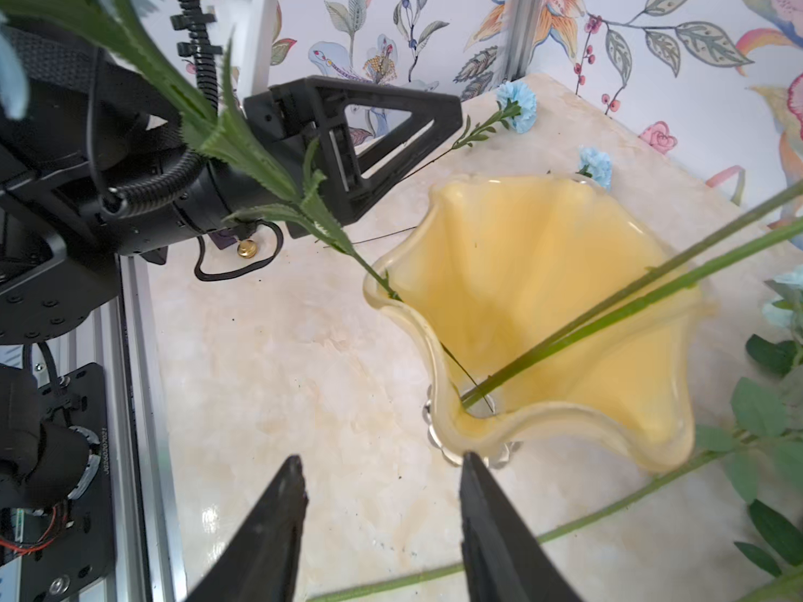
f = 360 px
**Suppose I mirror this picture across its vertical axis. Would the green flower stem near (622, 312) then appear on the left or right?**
left

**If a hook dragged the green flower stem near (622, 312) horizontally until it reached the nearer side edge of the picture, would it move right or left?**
right

